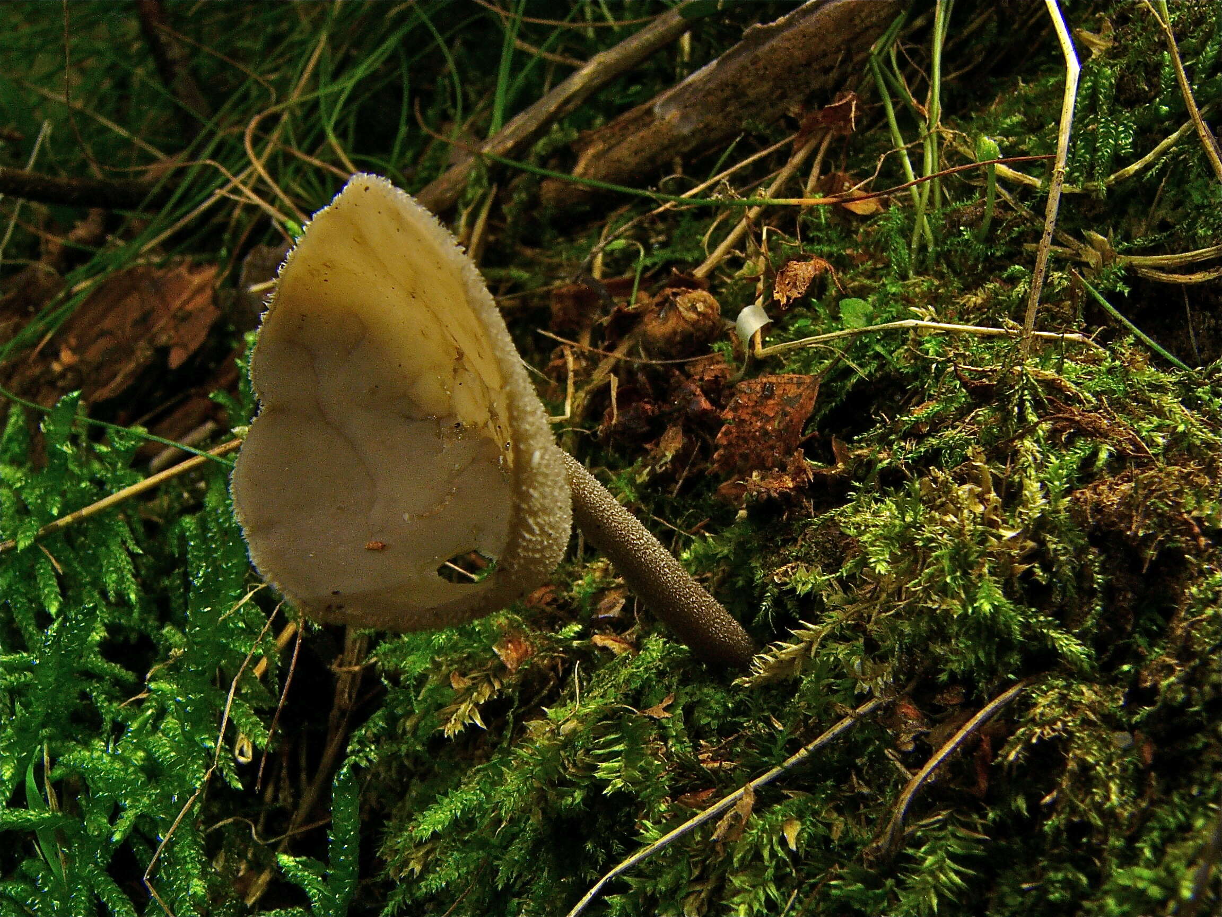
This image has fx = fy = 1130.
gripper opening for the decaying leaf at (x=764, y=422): 8 mm
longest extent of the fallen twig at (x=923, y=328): 34 mm
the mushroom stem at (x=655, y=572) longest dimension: 26 mm
